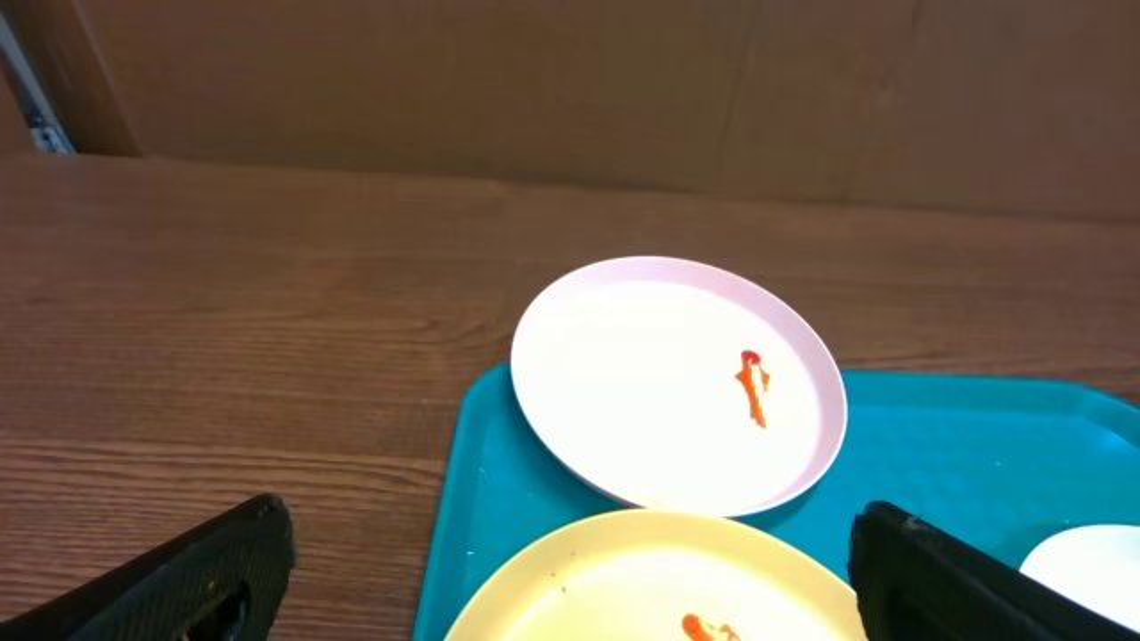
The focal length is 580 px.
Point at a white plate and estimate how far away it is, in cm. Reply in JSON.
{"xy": [638, 328], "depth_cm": 36.4}
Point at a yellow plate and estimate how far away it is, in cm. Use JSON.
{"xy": [635, 568], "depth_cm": 25.1}
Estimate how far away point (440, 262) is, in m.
0.46
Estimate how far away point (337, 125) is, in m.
0.58
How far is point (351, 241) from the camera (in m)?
0.48
